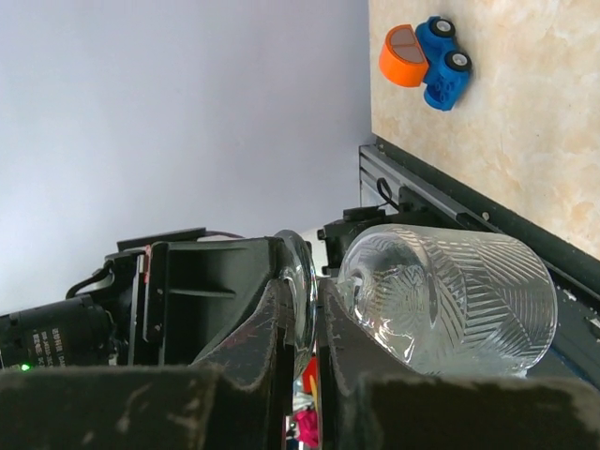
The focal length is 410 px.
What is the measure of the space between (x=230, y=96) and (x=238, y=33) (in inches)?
4.05

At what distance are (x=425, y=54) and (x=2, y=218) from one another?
74.0 centimetres

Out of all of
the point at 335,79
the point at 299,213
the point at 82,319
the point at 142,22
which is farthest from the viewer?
the point at 299,213

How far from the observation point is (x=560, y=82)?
303 millimetres

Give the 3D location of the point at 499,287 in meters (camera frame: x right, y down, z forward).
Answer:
(0.072, 0.023, 0.143)

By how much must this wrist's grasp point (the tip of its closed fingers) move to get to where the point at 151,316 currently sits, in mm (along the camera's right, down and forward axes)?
(-76, 24, 53)

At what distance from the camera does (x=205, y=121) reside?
2.382 feet

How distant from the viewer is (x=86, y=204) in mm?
743

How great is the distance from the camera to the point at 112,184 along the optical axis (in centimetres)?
73.8

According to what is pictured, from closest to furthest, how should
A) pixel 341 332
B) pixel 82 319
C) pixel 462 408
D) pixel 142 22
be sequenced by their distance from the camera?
1. pixel 462 408
2. pixel 341 332
3. pixel 82 319
4. pixel 142 22

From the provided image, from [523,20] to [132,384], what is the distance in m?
0.403

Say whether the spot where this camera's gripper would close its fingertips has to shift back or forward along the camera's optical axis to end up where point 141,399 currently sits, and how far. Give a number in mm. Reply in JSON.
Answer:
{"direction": "back", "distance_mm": 117}

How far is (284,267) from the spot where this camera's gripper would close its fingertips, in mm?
13

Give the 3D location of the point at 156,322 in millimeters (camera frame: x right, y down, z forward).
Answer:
(-71, 48, 203)

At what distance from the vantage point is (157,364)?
0.213m

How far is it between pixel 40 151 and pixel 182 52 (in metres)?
0.290

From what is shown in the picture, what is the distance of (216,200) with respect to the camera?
786mm

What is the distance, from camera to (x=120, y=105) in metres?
0.691

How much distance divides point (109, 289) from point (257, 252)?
0.200 m

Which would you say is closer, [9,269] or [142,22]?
[142,22]

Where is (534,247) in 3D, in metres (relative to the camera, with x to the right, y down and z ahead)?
(0.224, 0.021, 0.374)

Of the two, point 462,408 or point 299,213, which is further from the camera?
point 299,213

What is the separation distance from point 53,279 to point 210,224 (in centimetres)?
31.2

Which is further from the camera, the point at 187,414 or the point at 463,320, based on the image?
the point at 463,320

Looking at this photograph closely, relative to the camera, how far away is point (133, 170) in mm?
735

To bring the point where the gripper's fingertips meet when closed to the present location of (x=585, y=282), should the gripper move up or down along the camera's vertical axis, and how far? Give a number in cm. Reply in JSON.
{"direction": "down", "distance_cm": 2.6}

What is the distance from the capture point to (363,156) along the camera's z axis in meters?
0.791
